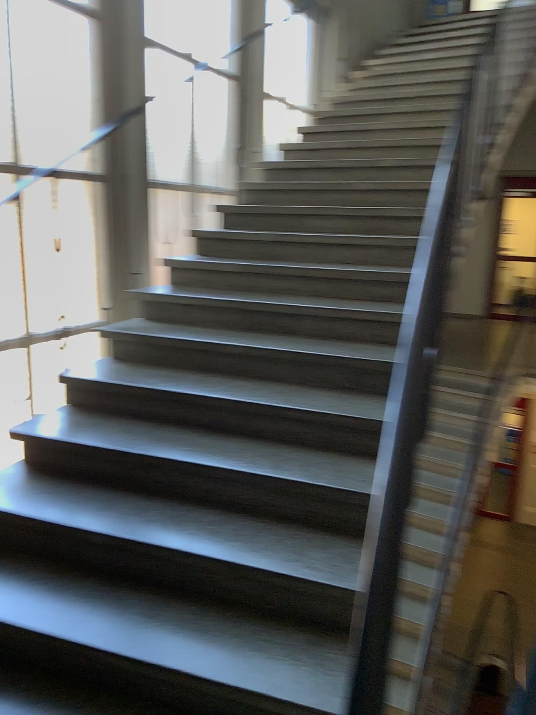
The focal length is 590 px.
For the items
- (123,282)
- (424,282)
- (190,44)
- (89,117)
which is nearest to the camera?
(424,282)

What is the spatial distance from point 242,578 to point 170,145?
11.2ft

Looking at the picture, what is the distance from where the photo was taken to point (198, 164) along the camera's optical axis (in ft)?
15.2

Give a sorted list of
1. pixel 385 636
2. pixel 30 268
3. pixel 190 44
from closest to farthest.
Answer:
pixel 385 636, pixel 30 268, pixel 190 44

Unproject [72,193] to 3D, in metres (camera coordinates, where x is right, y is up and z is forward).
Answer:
(-1.05, 0.85, 3.20)

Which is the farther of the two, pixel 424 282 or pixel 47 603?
pixel 424 282

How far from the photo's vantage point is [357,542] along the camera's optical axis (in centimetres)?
195

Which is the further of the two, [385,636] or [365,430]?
[365,430]

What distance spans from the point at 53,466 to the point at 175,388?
1.90 ft

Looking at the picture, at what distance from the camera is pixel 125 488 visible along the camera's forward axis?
2.29 m

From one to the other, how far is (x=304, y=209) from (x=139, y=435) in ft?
6.48

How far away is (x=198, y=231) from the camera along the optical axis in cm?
384

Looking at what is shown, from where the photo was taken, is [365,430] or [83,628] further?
[365,430]

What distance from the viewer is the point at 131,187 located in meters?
3.44

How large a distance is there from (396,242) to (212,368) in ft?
4.10

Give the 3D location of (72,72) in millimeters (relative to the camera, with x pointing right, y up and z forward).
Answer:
(-1116, 1590, 3410)

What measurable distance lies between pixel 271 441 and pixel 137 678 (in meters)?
0.96

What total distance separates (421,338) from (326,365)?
1.81 ft

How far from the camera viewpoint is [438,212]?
3.02 metres

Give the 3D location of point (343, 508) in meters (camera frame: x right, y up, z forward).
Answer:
(0.26, -0.54, 2.03)

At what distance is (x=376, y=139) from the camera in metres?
4.40

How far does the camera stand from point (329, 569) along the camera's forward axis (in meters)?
1.76

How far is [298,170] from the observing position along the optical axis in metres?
4.28
